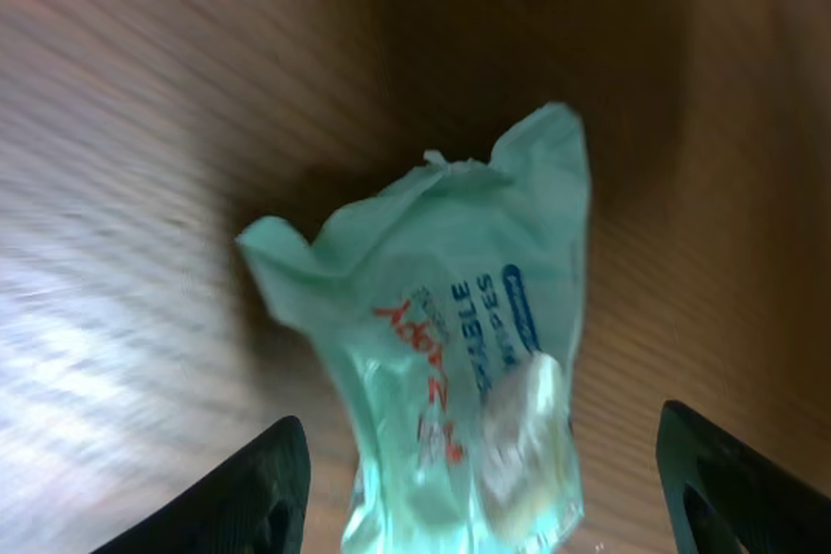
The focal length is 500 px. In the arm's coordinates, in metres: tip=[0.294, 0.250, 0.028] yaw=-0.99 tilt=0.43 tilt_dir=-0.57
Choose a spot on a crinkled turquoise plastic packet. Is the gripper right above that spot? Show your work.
Crinkled turquoise plastic packet: pixel (430, 293)
Spot straight below the gripper: (455, 436)
Offset right in the picture ≈ -0.003 m
Offset up in the picture ≈ 0.028 m
Picture right, in the arm's axes = (cos(yaw), sin(yaw)) = (cos(-0.99), sin(-0.99)) = (0.549, -0.836)
Picture up, in the arm's axes = (-sin(yaw), cos(yaw)) = (0.836, 0.549)
Move = offset right · picture right + offset up · picture up = -0.003 · (0.549, -0.836) + 0.028 · (0.836, 0.549) = (0.022, 0.018) m
New position = tip + move = (0.294, 0.250) + (0.022, 0.018) = (0.316, 0.268) m
Distance to move = √(0.022² + 0.018²) = 0.028 m
Lined up (within 0.02 m)? 0.028 ≥ 0.02, so no
